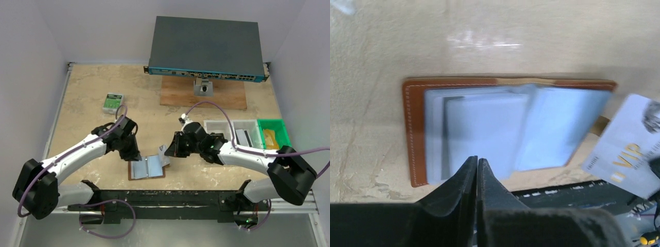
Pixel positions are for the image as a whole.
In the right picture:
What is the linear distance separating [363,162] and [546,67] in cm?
14.6

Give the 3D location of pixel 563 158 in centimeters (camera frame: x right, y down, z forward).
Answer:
(6.8, 3.5, 21.9)

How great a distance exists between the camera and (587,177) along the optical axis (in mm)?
299

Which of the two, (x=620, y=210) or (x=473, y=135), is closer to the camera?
(x=473, y=135)

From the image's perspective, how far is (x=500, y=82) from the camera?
145 millimetres

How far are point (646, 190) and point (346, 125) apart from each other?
21.6 centimetres

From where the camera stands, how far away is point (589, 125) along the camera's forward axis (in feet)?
0.64

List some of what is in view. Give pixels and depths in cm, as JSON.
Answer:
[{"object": "white-grey credit card", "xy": [644, 141], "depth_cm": 14.9}]

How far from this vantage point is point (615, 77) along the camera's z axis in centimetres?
18.2

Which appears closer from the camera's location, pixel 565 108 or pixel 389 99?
pixel 389 99

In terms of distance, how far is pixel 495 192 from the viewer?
3.39 inches

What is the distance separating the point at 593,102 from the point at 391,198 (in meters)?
0.19

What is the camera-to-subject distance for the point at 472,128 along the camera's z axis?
0.15 metres

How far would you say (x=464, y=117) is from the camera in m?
0.15

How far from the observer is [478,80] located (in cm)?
13.9

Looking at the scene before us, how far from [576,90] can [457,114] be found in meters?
0.09

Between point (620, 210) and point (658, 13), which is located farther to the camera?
point (620, 210)

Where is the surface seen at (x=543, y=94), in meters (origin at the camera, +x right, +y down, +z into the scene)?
(0.034, -0.021, 0.157)
